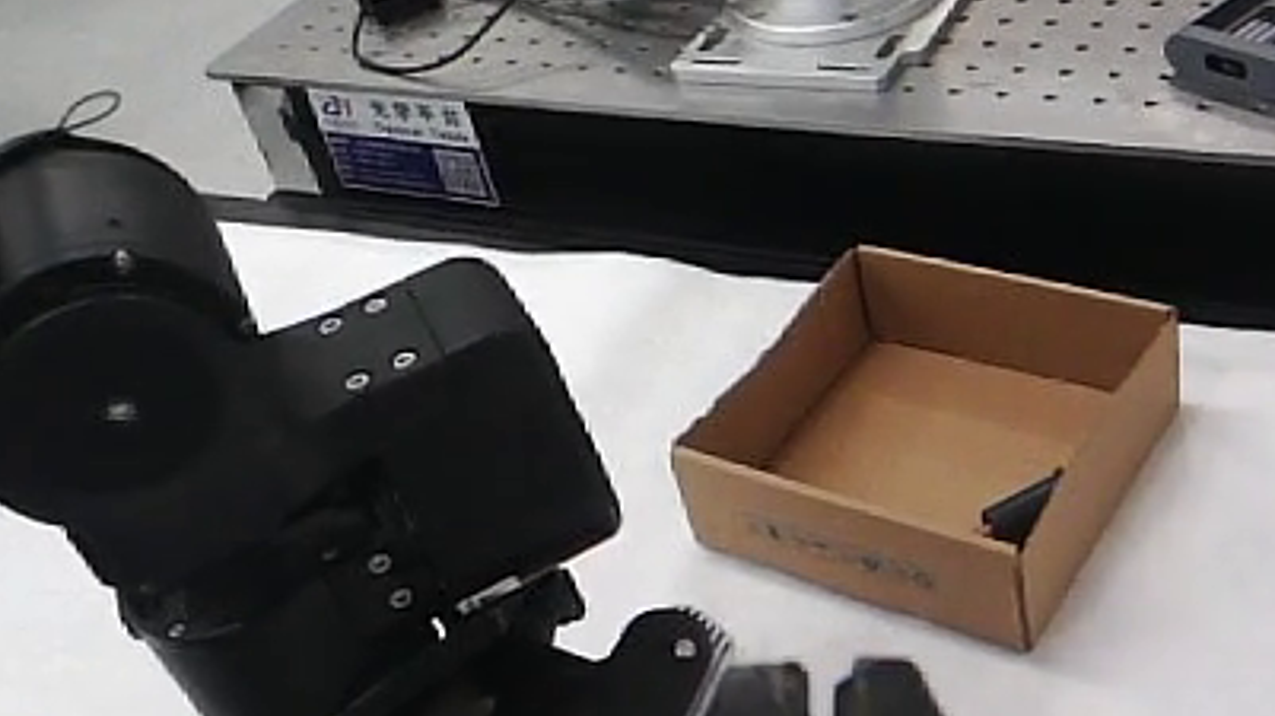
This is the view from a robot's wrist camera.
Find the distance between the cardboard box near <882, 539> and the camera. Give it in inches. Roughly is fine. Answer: 22 in
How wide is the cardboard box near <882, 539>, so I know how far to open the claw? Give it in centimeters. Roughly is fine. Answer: 16 cm
